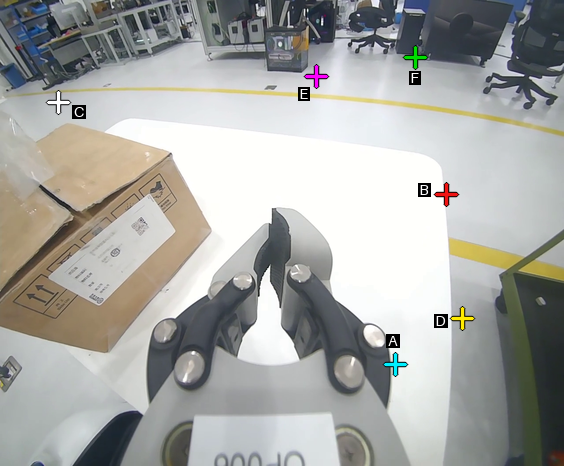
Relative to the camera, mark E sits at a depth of 233 cm.
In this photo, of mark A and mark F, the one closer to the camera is mark A.
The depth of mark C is 285 cm.
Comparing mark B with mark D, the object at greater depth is mark B.
